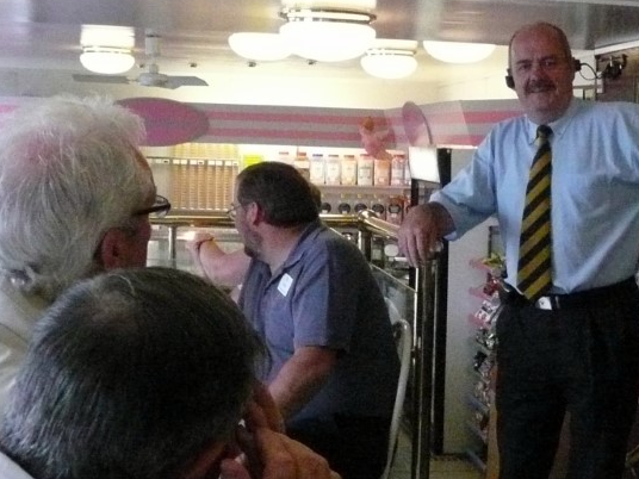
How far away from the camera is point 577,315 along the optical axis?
2818 mm

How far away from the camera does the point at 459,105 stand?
24.8 ft

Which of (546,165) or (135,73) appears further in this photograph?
(135,73)

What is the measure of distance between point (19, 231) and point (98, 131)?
8.7 inches

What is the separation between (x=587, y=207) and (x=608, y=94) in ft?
5.48

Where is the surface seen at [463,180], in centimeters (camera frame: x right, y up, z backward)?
(42, 17, -316)

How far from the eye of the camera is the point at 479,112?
7374 mm

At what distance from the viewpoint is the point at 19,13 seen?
4.26m

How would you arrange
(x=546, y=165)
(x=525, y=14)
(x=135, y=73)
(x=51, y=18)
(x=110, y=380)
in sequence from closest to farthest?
(x=110, y=380) < (x=546, y=165) < (x=525, y=14) < (x=51, y=18) < (x=135, y=73)

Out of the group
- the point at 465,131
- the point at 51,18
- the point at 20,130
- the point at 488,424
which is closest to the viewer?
the point at 20,130

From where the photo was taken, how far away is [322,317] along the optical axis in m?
2.96

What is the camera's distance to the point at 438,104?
804 cm

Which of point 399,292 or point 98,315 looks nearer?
point 98,315

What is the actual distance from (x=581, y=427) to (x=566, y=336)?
0.25 metres

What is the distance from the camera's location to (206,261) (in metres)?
4.06

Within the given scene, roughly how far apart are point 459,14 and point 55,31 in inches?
140

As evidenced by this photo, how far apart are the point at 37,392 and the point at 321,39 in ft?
8.80

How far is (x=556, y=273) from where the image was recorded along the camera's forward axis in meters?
2.90

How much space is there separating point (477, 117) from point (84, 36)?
2639 mm

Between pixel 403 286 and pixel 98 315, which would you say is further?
pixel 403 286

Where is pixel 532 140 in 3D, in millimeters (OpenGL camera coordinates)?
(606, 284, -3031)

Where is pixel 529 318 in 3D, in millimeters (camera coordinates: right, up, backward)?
(570, -215, -2890)

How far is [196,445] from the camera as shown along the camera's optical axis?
1046mm
